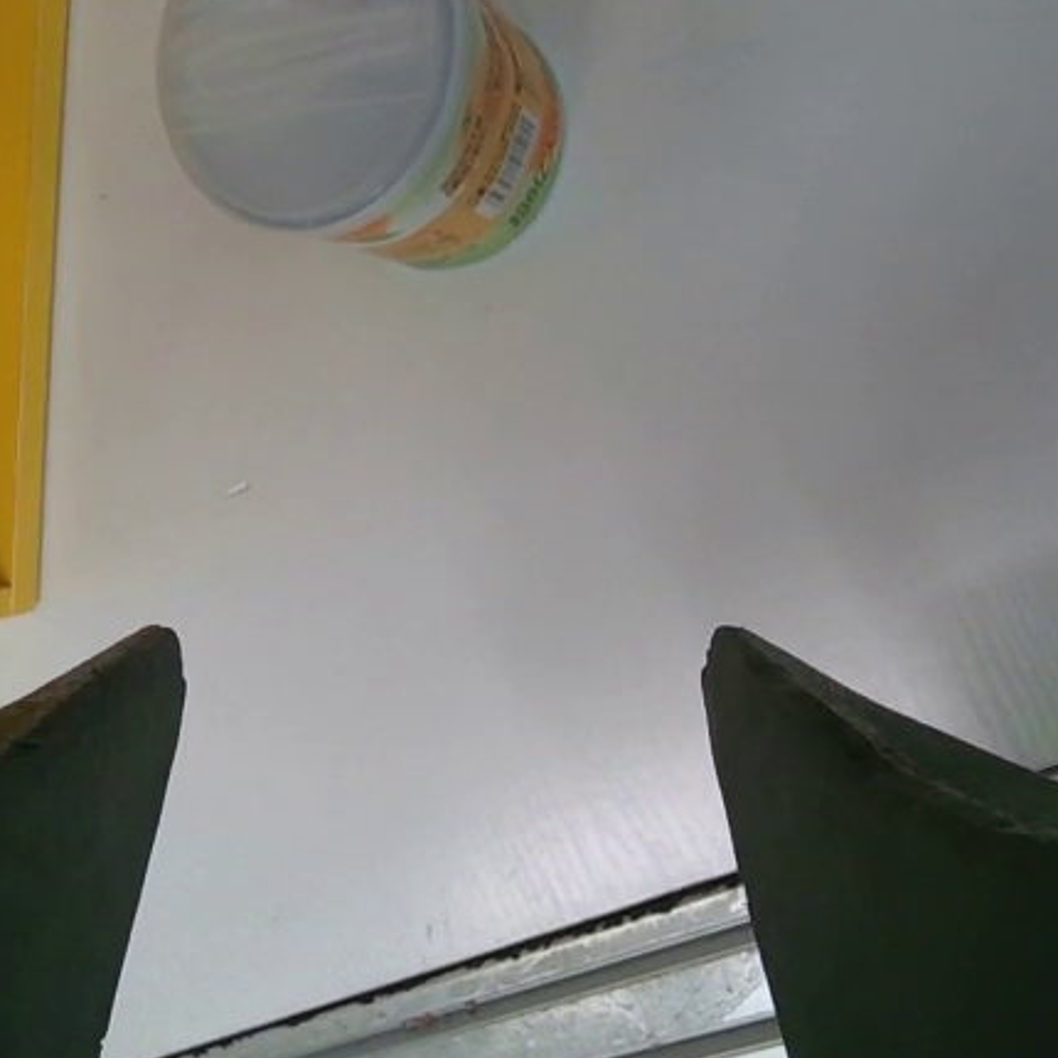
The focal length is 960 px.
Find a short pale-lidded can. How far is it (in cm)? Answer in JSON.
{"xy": [338, 97], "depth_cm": 20.4}
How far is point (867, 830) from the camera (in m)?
0.09
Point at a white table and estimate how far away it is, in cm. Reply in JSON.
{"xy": [768, 316], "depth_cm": 25.7}
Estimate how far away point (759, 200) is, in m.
0.25
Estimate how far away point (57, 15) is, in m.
0.33
